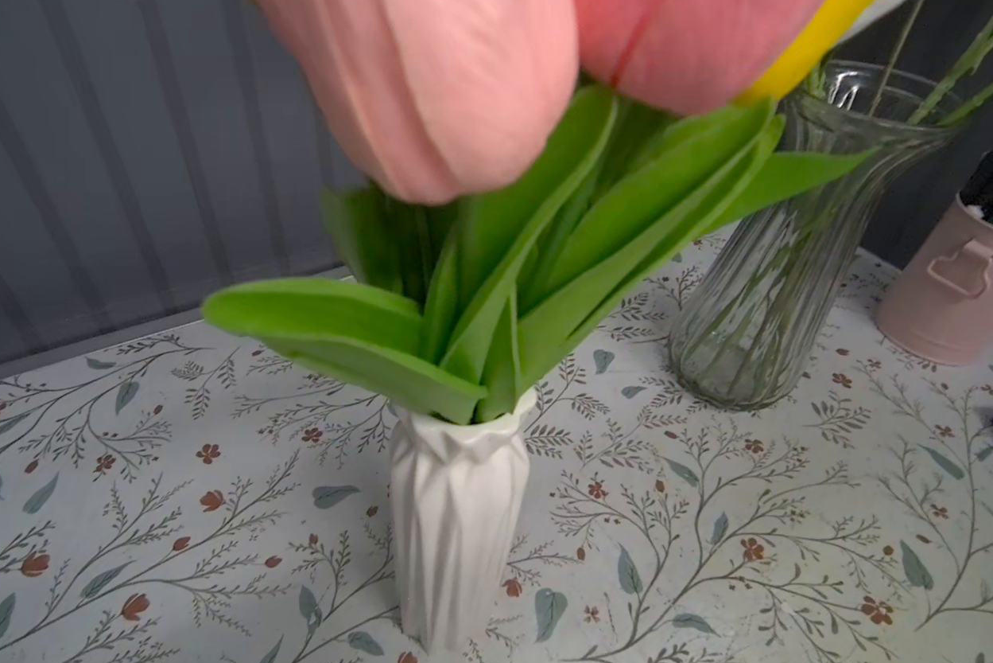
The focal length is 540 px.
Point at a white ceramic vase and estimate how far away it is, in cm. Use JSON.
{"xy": [459, 467], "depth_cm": 19.6}
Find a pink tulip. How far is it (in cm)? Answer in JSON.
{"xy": [427, 25], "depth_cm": 5.9}
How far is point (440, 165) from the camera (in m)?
0.071
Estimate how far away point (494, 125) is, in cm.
6.7
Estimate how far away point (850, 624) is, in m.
0.326
